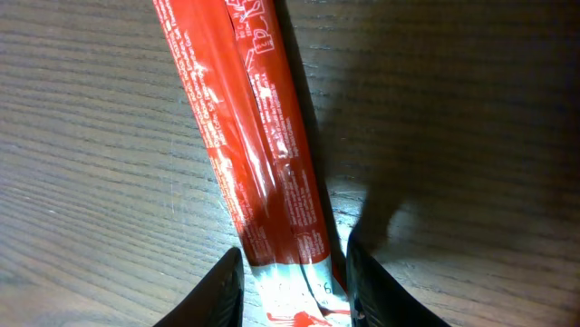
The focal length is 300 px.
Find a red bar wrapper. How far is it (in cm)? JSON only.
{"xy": [248, 119], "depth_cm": 7.8}
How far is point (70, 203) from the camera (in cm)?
12.8
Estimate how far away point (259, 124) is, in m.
0.078
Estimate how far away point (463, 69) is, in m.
0.068
